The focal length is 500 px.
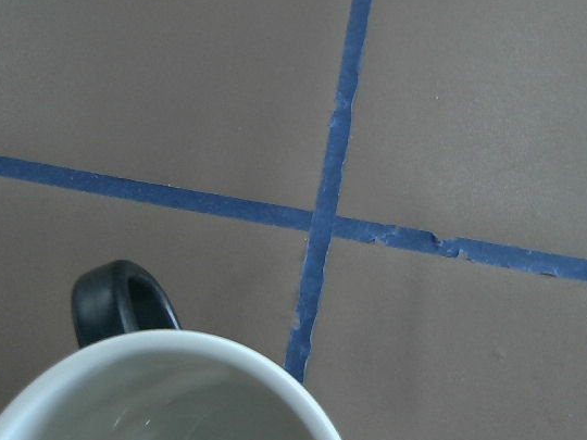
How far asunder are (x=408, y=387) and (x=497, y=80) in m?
0.148

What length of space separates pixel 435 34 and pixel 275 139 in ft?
0.318

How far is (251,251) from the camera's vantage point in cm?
22.0

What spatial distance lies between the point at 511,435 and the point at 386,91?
0.157 metres

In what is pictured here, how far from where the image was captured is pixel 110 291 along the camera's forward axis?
15.6 centimetres

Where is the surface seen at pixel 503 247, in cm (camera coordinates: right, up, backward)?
(9.0, -1.2, -21.5)

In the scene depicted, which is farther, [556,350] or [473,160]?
[473,160]

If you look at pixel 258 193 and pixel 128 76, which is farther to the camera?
pixel 128 76

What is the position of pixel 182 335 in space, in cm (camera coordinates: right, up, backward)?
(-3.1, -3.2, -14.0)

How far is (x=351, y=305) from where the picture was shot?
0.689 ft

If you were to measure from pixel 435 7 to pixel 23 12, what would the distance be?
215 millimetres

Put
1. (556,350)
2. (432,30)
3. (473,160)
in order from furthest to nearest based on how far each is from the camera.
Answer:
(432,30)
(473,160)
(556,350)

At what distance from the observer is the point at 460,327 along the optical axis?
0.672ft

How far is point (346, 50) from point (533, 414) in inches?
7.14

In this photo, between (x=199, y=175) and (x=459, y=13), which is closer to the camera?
(x=199, y=175)

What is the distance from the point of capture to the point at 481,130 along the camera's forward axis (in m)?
0.232

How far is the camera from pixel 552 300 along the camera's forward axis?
20.6 centimetres

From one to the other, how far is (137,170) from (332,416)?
13.8cm

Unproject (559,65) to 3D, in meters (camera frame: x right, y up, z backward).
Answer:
(0.128, 0.074, -0.241)

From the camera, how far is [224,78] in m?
0.248

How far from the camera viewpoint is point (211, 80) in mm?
248

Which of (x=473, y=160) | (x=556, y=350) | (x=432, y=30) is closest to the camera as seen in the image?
(x=556, y=350)

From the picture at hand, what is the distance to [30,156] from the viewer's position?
0.240 m
